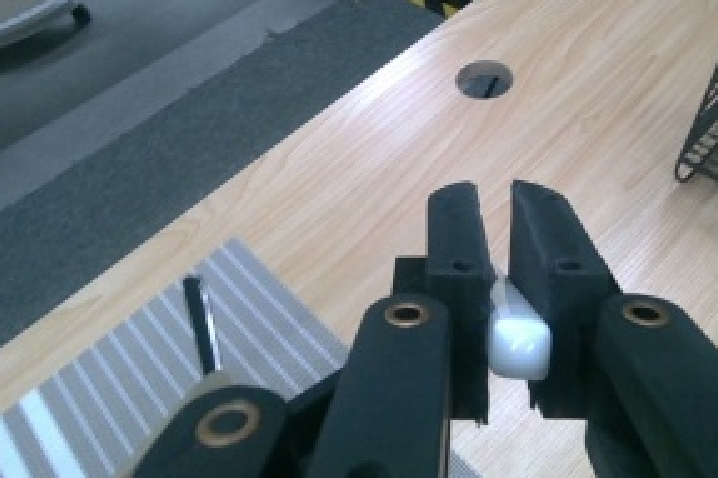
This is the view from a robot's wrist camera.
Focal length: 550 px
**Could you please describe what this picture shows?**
A dark robotic gripper holds a white object above a light wooden table, with a mat at the lower left, a round hole in the tabletop and a grey floor beyond.

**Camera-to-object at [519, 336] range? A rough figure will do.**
3 inches

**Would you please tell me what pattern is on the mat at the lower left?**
Grey and white stripes

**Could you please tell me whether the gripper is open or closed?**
Mostly closed, around an object

